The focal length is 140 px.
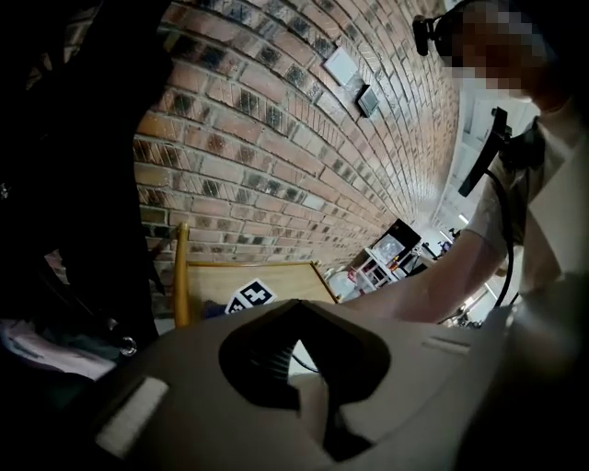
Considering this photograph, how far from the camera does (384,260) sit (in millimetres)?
1322

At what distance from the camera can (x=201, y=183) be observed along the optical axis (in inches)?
12.30

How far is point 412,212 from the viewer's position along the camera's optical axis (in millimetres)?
1577

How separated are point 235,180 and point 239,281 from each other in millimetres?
347

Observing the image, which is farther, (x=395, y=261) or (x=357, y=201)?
(x=395, y=261)

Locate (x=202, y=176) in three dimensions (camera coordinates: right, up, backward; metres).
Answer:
(-0.244, 0.152, -0.304)

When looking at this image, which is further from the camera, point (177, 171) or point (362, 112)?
point (362, 112)

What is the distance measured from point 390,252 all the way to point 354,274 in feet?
1.531

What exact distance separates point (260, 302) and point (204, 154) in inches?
14.21

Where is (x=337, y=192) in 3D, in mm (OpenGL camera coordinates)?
(179, 190, -595)

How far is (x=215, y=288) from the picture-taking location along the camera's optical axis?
40.3cm

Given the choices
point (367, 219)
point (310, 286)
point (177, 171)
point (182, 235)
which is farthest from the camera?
point (367, 219)

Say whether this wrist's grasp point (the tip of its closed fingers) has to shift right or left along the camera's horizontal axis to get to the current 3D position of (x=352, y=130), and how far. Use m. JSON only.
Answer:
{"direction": "right", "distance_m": 0.181}

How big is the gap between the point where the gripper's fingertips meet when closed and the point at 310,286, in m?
0.589

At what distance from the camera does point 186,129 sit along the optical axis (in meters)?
0.210

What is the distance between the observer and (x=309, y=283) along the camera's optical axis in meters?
0.671

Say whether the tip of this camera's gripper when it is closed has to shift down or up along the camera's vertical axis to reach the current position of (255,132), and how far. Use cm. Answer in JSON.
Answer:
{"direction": "up", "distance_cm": 30.8}

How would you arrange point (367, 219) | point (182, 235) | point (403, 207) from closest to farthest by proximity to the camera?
point (182, 235)
point (367, 219)
point (403, 207)

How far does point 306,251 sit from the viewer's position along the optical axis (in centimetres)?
84.7

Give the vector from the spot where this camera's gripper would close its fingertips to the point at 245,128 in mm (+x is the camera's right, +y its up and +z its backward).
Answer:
(-132, 309, -163)

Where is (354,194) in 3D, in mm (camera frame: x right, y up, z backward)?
(295, 207, -668)

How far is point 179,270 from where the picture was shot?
0.257 m

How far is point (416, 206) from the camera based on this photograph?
148.9 cm

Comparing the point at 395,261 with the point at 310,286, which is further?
the point at 395,261

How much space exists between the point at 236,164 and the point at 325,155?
28.7 centimetres

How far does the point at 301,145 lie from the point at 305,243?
508 mm

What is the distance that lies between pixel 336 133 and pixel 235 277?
0.611 m
